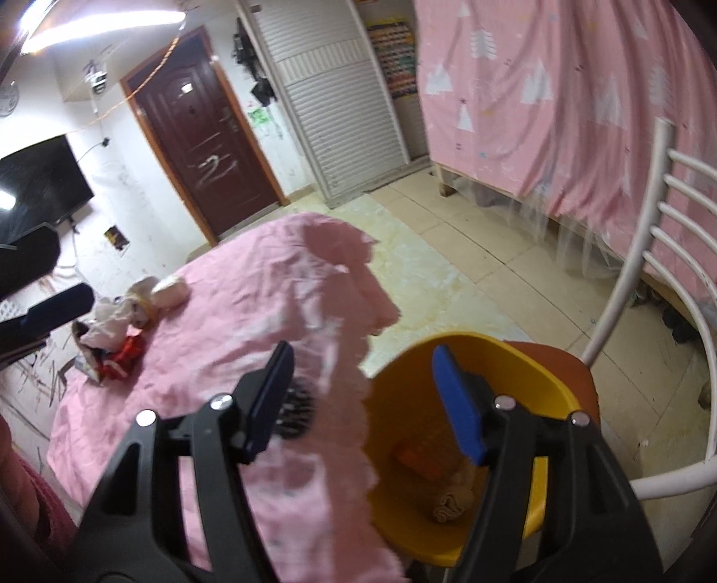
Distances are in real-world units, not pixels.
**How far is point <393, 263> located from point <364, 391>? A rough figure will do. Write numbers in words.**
one hundred twenty-three centimetres

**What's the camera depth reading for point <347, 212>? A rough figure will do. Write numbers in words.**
two hundred centimetres

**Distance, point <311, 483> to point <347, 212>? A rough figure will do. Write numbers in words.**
one hundred ninety-eight centimetres

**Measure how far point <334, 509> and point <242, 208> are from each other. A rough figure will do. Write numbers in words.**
two hundred seventy-five centimetres

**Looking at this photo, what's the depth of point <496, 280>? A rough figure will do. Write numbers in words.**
one hundred eleven centimetres

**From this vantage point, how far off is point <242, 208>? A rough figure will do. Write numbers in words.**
two hundred forty-five centimetres

